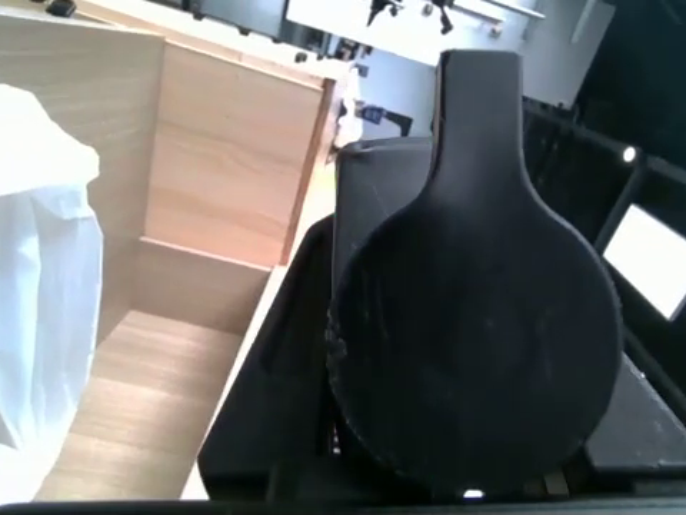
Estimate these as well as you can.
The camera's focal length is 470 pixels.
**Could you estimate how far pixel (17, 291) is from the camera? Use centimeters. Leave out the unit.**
41.2

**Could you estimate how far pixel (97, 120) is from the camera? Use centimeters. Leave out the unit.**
56.0

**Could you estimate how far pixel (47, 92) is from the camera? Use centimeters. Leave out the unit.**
45.3

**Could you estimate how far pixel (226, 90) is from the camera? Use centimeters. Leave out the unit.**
73.2

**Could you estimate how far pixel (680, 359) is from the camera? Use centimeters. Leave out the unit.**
240.0

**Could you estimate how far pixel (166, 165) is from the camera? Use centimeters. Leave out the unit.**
77.4

